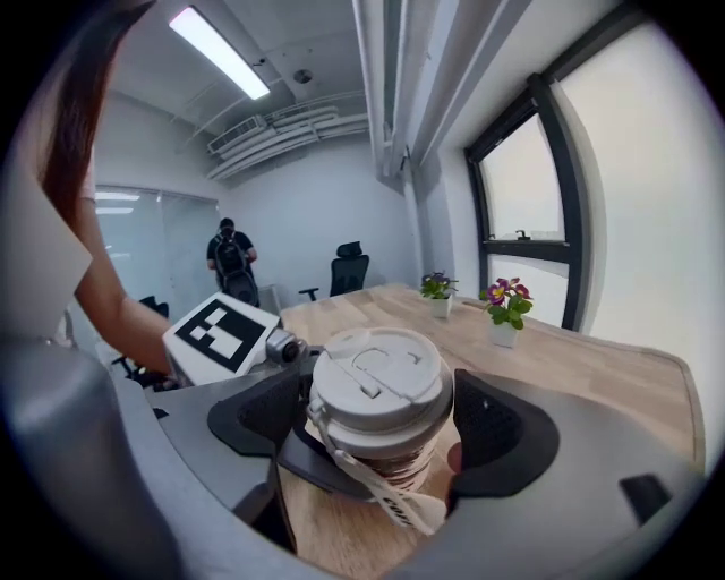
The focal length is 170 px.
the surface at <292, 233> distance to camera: 100.0 inches
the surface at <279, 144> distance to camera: 75.9 inches
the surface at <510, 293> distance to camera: 11.9 inches
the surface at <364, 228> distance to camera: 97.1 inches
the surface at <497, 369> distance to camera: 10.4 inches
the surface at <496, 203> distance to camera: 42.3 inches
